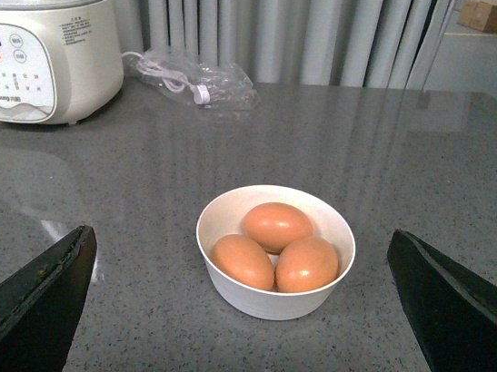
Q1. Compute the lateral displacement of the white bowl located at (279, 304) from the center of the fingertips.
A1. Best guess: 3.9 centimeters right.

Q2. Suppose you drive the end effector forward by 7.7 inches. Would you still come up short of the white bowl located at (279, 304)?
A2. No.

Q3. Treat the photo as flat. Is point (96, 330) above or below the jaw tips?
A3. Point (96, 330) appears below the jaw tips in the photo.

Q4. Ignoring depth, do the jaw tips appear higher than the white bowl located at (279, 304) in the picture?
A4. Yes.

